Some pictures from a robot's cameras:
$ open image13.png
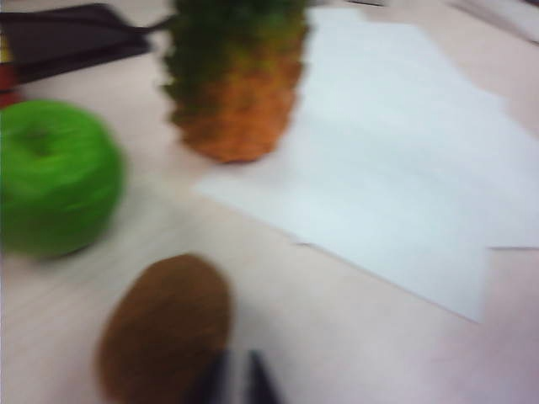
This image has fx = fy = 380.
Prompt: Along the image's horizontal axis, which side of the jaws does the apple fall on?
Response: Left.

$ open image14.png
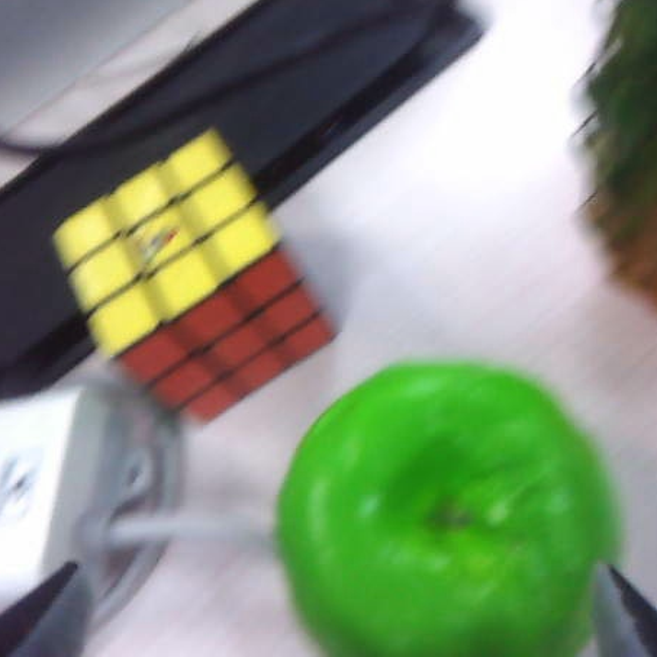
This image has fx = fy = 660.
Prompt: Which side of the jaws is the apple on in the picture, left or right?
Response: Right.

